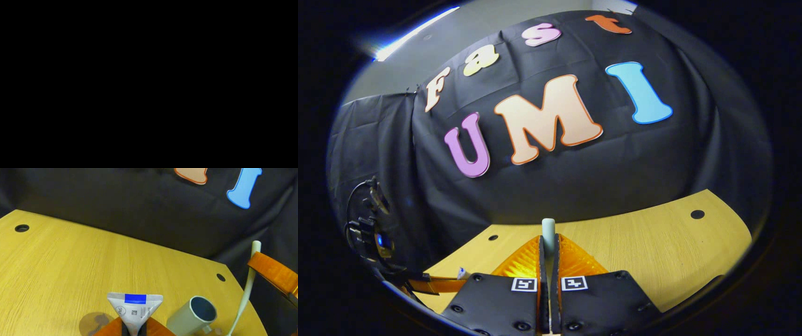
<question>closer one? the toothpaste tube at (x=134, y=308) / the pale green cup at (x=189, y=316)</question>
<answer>Between the pale green cup at (x=189, y=316) and the toothpaste tube at (x=134, y=308), the nearer to the camera turns out to be the toothpaste tube.</answer>
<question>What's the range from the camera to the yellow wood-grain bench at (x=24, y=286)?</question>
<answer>Judging by eye, the yellow wood-grain bench at (x=24, y=286) is 0.227 m from the camera.</answer>
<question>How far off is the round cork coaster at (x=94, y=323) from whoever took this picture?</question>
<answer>From where the picture was taken, the round cork coaster at (x=94, y=323) is about 0.245 m away.</answer>
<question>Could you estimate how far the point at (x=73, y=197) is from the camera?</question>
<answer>The distance between the lens and the point at (x=73, y=197) is 0.441 m.</answer>
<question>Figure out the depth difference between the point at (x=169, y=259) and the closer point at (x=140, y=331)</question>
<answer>The offset in depth of the point at (x=169, y=259) relative to the point at (x=140, y=331) is 0.469 m.</answer>
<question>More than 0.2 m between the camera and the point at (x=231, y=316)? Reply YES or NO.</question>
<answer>YES</answer>
